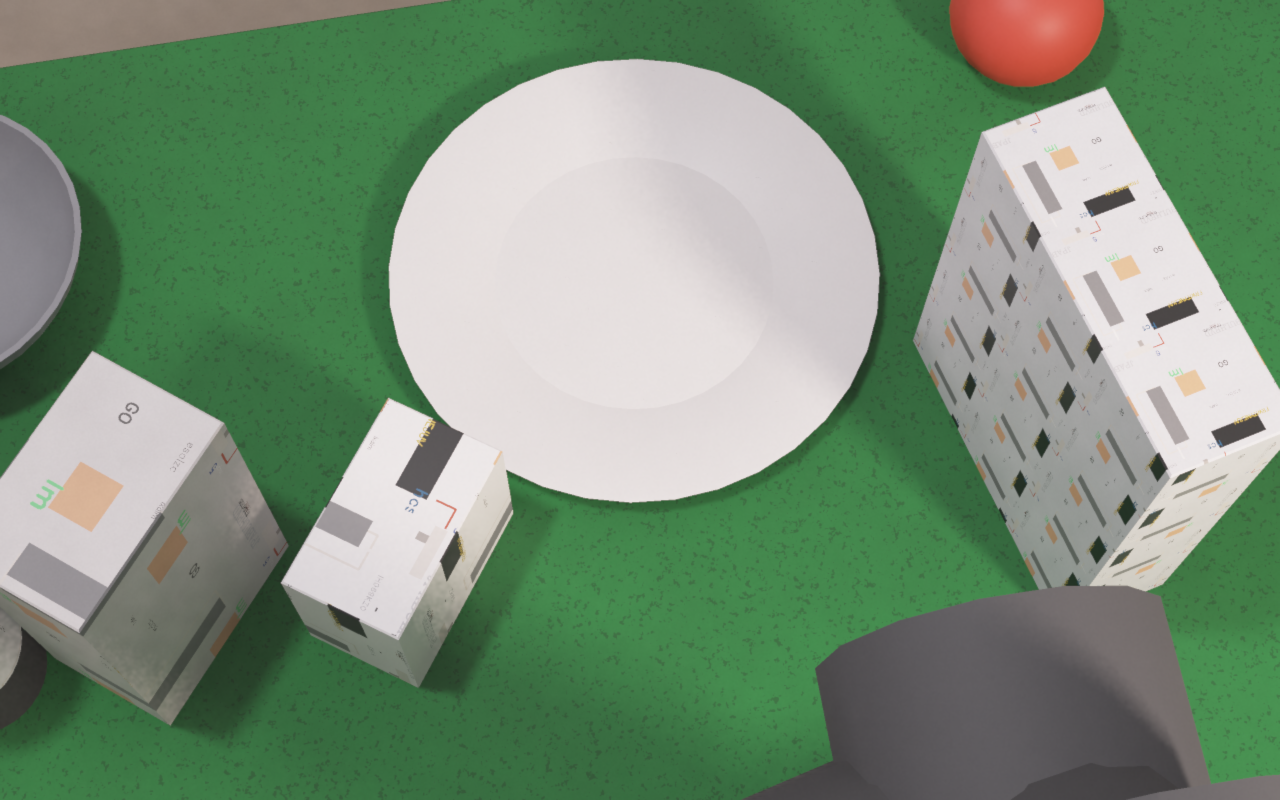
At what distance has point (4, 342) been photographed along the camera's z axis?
93.0 centimetres

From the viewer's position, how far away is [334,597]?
80.7 cm

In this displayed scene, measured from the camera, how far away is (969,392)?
88.7cm

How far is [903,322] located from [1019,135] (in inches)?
7.95

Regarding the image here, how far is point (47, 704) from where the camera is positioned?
874 mm

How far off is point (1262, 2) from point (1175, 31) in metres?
0.050

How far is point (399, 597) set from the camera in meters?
0.807

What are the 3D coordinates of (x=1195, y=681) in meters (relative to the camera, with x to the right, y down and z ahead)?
(0.249, 0.126, 0.880)

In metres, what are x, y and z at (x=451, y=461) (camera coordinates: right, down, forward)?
(-0.080, 0.026, 0.829)

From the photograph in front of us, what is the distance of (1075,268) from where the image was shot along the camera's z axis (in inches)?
28.89

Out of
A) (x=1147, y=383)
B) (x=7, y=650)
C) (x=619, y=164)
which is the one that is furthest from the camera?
(x=619, y=164)

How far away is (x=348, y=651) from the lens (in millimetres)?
877

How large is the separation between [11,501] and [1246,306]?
0.576 meters

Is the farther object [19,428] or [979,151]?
[19,428]

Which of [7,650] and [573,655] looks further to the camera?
[573,655]

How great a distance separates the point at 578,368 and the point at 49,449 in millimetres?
268

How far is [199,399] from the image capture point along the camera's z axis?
3.048 feet

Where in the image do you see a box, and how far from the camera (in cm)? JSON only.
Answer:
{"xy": [132, 537], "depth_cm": 74.0}
